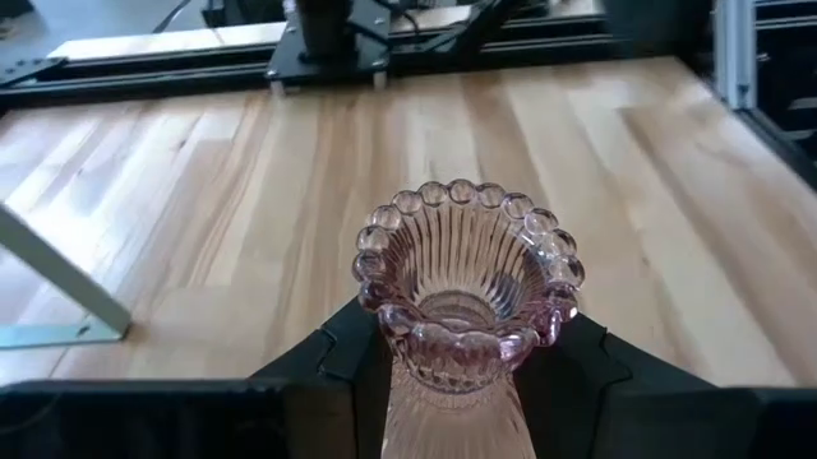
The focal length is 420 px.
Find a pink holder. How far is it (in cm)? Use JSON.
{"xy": [466, 287], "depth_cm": 9.7}
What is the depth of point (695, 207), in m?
0.29
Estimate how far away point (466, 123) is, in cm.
38.6
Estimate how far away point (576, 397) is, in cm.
6.6
